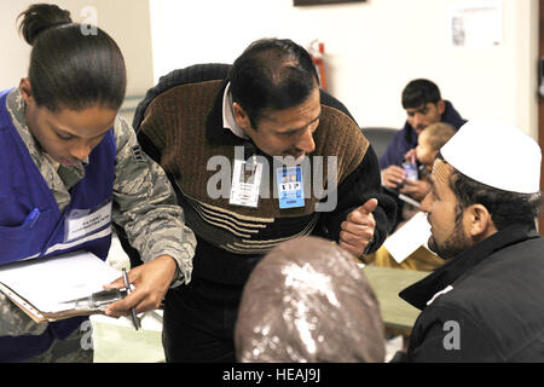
Please report the distance between the lens and the man in striped sweater located at x=275, y=186. (Unit: feet)
9.4 feet
Please report the distance between the lens and the white paper on clipboard located at x=409, y=237. (Unit: feet)
12.8 feet
Please report the distance between the lens and the striped sweater located at x=226, y=224. (Unit: feet)
9.5 feet
